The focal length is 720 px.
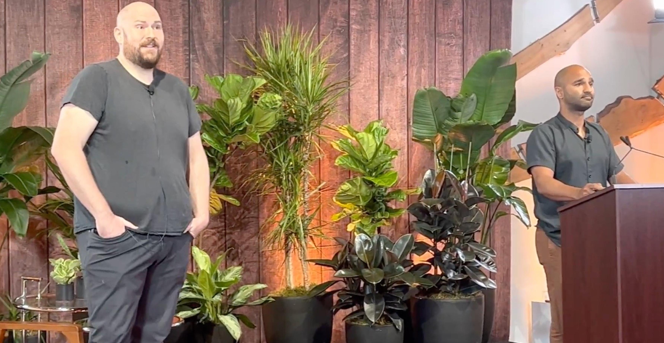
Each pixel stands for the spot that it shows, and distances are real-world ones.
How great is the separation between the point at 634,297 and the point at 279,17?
2701 mm

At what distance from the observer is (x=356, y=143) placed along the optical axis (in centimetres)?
403

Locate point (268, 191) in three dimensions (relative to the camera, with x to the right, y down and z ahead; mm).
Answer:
(-346, 107, 3939)

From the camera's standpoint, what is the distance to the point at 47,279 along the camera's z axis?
3.67 m

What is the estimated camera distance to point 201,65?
3.95m

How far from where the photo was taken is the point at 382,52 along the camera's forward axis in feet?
14.1

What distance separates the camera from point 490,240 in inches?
174

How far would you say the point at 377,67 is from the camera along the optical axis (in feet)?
14.0

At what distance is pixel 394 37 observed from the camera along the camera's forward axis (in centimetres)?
431

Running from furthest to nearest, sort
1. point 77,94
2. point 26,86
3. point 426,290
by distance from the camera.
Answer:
point 426,290
point 26,86
point 77,94

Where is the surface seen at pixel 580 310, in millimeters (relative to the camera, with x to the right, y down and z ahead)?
(777, 435, 2265)

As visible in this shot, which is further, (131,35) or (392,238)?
(392,238)

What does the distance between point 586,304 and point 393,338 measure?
4.99ft

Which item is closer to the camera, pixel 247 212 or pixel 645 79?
pixel 247 212

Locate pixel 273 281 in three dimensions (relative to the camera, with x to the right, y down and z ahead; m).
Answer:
(-0.33, 0.62, 4.08)

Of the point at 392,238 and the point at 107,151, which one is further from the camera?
the point at 392,238

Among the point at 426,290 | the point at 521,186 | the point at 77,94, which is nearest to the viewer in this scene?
the point at 77,94

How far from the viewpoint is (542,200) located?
9.74 feet

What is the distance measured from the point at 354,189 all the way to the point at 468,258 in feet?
2.27

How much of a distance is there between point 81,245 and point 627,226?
5.31 ft

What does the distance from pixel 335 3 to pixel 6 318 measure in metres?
2.43

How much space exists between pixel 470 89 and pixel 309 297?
143 cm

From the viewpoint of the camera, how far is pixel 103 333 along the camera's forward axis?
2.21m
